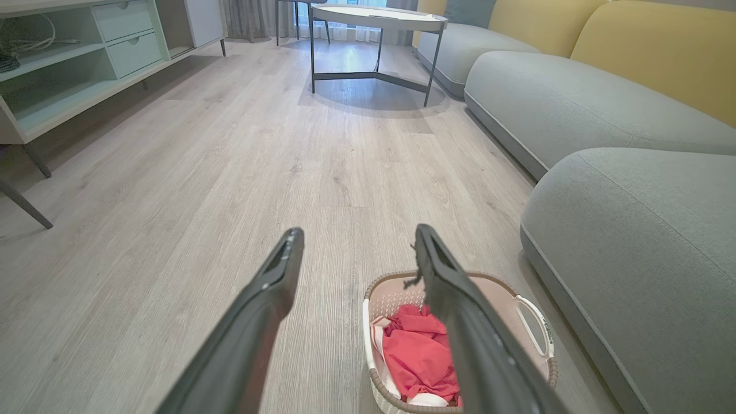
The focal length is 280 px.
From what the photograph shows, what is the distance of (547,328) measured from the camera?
450mm

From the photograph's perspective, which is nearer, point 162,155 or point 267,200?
point 267,200

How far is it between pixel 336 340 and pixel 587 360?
0.537 meters

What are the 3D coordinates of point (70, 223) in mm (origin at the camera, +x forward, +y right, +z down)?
(777, -860, 79)

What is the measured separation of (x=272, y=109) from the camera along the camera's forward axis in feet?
4.986

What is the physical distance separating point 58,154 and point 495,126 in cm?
187.3

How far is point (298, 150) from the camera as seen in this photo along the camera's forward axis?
3.892 ft

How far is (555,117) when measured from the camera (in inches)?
38.70

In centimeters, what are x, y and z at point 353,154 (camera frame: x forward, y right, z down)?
(120.0, -5.4, -18.2)

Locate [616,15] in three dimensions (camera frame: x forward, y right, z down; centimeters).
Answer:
(138.4, 131.1, -94.8)

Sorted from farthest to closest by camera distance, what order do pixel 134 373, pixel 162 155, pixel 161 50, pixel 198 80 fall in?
pixel 198 80, pixel 161 50, pixel 162 155, pixel 134 373

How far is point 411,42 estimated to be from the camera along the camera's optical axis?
3271 mm

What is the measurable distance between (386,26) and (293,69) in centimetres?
97.2

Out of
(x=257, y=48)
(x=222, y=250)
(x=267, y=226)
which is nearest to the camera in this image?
(x=222, y=250)

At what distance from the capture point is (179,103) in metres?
1.496

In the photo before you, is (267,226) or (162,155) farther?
(162,155)

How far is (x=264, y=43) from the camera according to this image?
9.389 ft

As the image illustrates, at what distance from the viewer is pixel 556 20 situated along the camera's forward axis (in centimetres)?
174.7

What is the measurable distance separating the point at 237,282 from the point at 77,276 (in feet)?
1.277

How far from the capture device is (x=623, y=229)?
1.586 ft

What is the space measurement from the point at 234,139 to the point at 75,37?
73.2 cm

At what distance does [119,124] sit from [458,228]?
155.4cm

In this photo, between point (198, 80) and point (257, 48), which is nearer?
point (198, 80)
